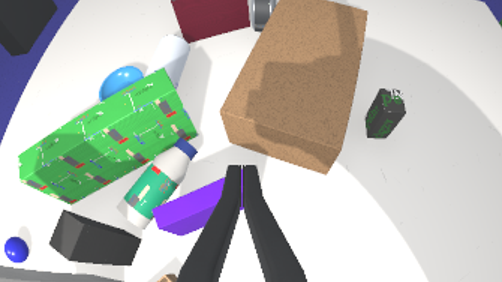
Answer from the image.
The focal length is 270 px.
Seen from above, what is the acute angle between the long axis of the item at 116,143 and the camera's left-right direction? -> 30°
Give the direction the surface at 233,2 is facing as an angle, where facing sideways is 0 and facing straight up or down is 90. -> 0°
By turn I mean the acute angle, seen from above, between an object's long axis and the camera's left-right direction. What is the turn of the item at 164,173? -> 56°
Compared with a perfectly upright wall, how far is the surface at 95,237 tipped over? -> 0°
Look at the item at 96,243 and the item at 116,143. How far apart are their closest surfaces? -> 2.8 inches
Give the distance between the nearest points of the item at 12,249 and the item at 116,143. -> 4.2 inches
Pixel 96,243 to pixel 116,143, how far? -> 4.7 inches
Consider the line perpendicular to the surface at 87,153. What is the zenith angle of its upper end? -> 90°
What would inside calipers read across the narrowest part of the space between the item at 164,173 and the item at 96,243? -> 0.6 inches
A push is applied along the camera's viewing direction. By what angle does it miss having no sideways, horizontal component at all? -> 25°
